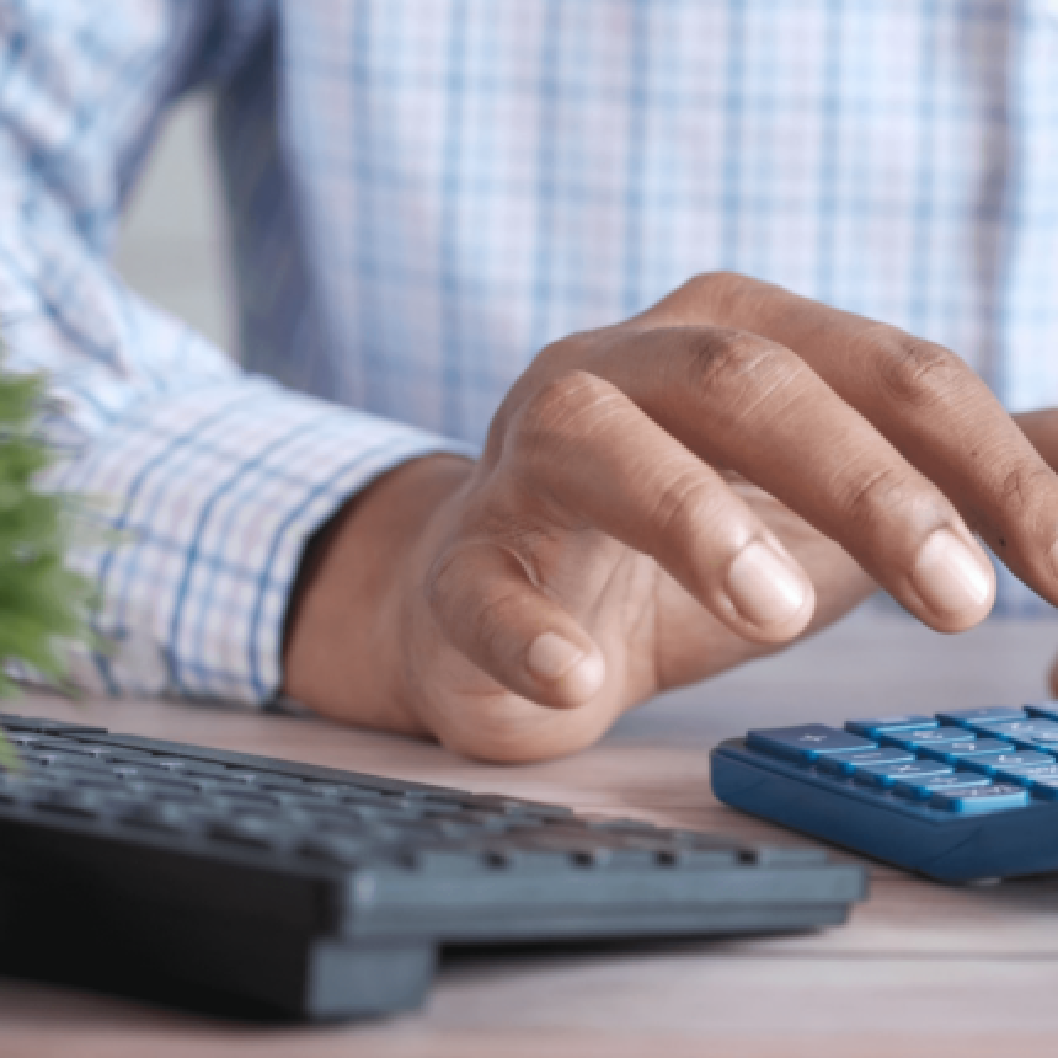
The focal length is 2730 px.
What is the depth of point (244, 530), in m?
0.629
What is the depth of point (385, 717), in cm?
55.8
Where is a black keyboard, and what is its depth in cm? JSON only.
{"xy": [316, 879], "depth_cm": 34.9}
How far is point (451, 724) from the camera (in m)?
0.528
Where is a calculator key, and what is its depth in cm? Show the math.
Pixel: (808, 741)
Endpoints: (749, 741), (874, 744)
Size in pixels = √((874 - 749)² + (744 - 741)²) = 125 px
Physical size ≈ 2.2 cm
Distance = focal length · physical size / size in pixels = 2730 · 2.2 / 125 = 48.0 cm
